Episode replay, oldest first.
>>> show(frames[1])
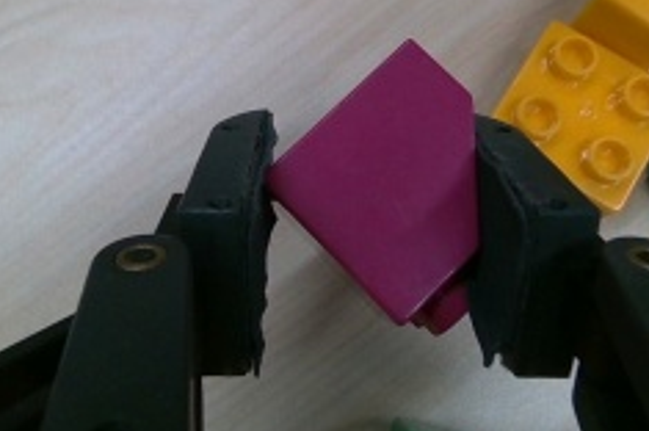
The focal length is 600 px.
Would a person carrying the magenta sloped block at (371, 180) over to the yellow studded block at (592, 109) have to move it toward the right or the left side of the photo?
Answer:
right
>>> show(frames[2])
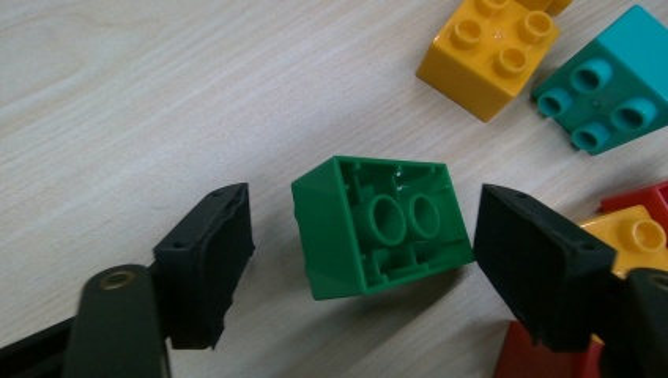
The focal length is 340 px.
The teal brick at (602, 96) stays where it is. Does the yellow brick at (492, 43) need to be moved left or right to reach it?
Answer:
right
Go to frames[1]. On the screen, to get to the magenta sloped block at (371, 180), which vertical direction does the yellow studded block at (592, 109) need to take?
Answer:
down
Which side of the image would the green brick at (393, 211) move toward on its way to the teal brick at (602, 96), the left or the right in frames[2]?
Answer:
right
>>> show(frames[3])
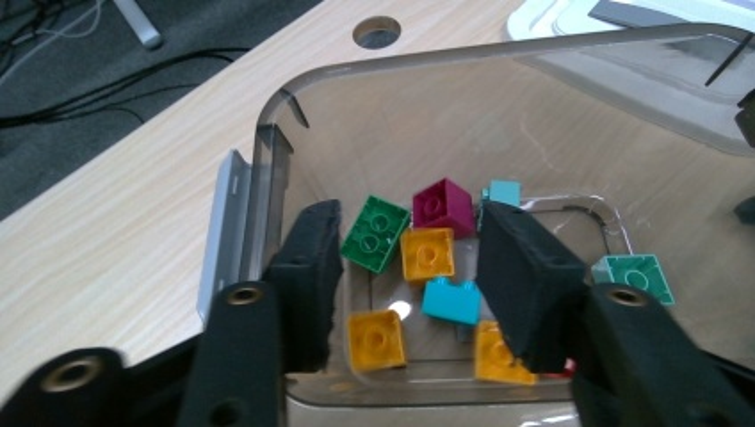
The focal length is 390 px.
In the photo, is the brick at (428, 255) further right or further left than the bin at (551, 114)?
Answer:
left
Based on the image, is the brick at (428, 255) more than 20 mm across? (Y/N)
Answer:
Y
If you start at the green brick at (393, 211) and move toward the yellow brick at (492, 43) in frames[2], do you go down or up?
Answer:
up
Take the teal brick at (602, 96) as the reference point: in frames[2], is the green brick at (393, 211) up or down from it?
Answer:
down
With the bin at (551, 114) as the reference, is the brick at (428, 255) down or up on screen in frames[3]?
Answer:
down
